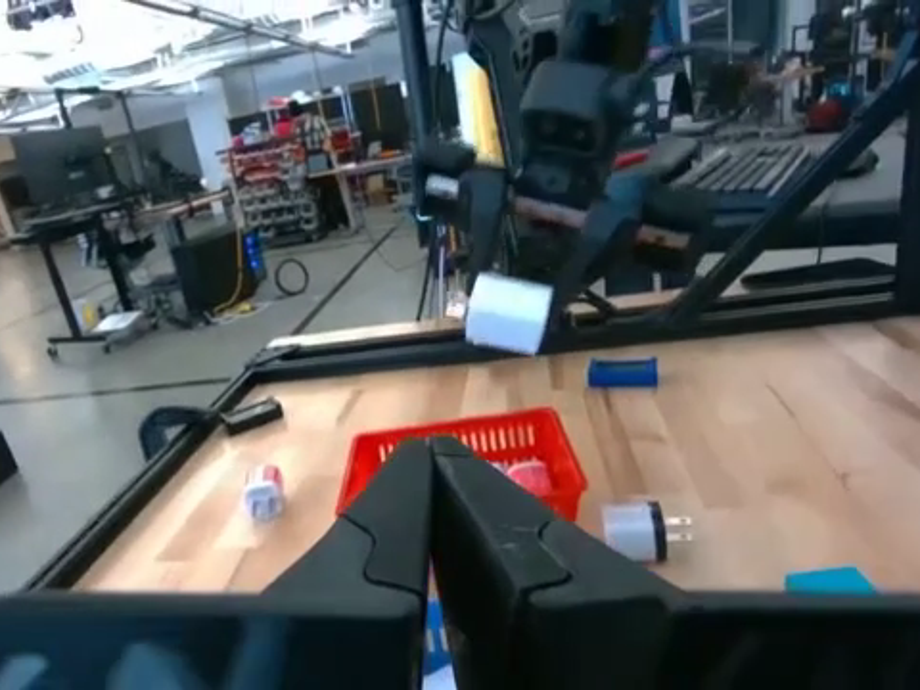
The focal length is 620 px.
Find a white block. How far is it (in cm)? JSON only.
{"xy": [508, 299], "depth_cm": 35.8}
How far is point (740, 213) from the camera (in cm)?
85.3
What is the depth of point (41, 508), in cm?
233.1
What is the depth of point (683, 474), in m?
0.444
